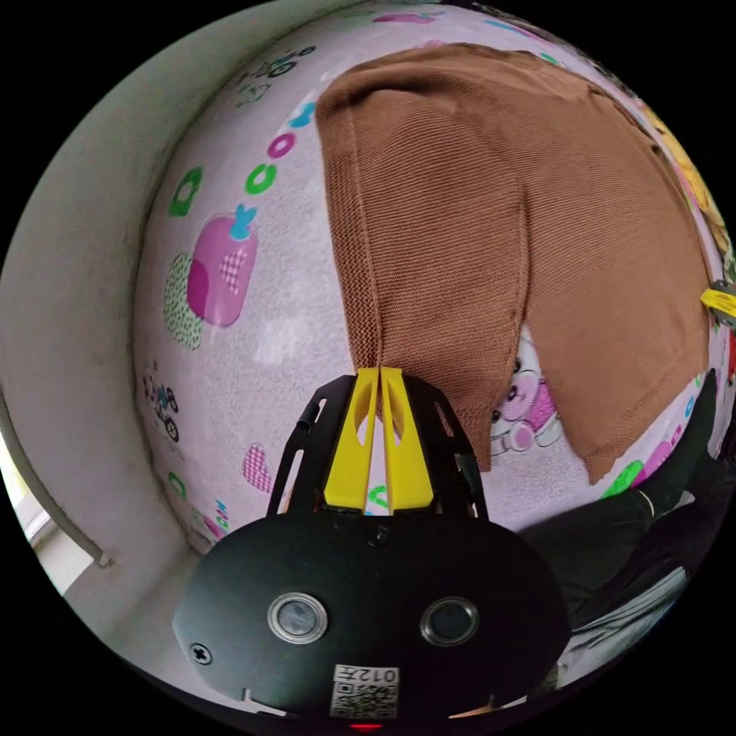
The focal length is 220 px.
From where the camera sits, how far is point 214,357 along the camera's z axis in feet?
0.85

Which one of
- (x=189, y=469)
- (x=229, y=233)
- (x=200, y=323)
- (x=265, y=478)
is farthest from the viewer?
(x=189, y=469)

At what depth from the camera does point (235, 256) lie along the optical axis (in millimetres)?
206

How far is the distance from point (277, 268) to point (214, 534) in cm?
92.3

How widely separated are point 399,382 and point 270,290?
182mm

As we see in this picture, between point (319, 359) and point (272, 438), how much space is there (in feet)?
0.48

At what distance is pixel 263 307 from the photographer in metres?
0.22

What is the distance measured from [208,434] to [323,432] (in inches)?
14.49

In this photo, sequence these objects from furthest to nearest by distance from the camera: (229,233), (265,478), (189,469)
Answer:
1. (189,469)
2. (265,478)
3. (229,233)

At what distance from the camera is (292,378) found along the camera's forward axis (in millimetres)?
229

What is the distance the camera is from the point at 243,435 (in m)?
0.29

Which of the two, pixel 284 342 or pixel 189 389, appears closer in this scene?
pixel 284 342

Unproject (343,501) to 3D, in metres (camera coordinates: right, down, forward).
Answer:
(-0.009, 0.040, 0.062)

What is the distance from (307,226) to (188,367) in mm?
292

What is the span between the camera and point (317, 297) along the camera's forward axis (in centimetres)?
19.6

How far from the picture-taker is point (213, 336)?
0.25 metres

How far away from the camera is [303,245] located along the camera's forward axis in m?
0.18

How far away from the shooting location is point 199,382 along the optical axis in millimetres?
282

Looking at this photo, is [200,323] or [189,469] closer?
[200,323]

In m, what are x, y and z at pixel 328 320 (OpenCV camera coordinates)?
(-0.041, -0.053, 0.200)

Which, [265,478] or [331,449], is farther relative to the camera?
[265,478]

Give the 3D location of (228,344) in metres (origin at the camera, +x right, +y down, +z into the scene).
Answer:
(-0.185, -0.040, 0.244)

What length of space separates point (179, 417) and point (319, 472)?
1.539 feet
